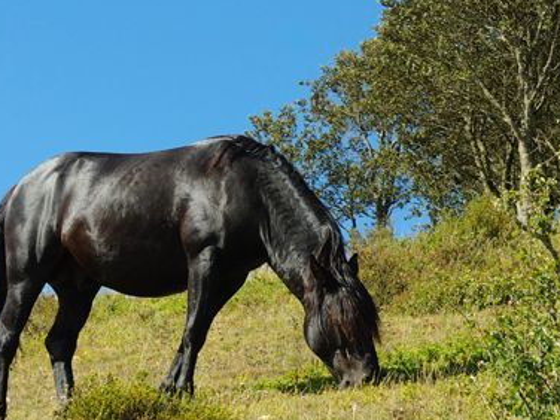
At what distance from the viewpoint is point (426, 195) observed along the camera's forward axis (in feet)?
145

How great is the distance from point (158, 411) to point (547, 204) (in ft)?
15.5

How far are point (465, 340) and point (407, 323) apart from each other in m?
3.23

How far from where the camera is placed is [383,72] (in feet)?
132

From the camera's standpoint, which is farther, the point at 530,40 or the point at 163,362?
the point at 530,40

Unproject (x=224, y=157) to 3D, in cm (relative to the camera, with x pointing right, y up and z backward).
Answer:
(-64, 60, -1303)

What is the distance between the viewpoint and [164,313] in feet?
70.9

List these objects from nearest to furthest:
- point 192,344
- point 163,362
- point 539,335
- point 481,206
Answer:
point 539,335 → point 192,344 → point 163,362 → point 481,206

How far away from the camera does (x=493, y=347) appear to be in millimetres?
6490

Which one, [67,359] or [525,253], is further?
[67,359]

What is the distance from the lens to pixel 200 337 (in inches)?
486

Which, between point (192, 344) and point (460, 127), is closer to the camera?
point (192, 344)

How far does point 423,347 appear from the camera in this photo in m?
15.1

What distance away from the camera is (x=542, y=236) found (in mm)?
6281

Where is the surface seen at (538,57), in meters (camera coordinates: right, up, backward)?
(8.44, 5.00, -37.91)

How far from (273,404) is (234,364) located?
4909 millimetres

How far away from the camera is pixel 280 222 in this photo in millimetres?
12805

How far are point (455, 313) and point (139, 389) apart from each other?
30.6ft

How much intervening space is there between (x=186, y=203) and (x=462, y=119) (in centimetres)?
3017

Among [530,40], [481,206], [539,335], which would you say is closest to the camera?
[539,335]

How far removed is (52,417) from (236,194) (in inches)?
132

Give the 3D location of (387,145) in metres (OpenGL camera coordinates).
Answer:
(4.45, 2.68, -47.50)

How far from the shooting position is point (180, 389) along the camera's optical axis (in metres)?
11.8
